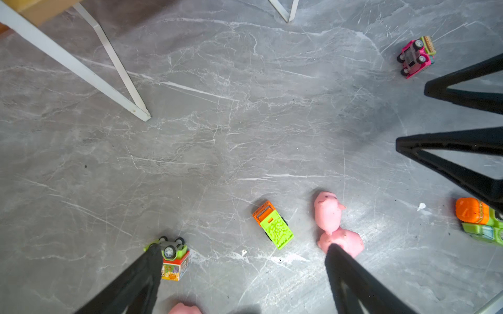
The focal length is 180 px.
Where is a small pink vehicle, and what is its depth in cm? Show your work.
Location: (416, 58)
Opposite edges: (408, 43), (423, 69)
Size in pixels = sqrt((423 - 408)^2 + (69 - 43)^2) = 30 px
Real size: about 4.3 cm
Distance = focal length * real size / size in pixels = 180 * 4.3 / 30 = 25.8 cm
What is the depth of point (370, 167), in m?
0.252
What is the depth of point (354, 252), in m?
0.208
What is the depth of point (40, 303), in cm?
23.3
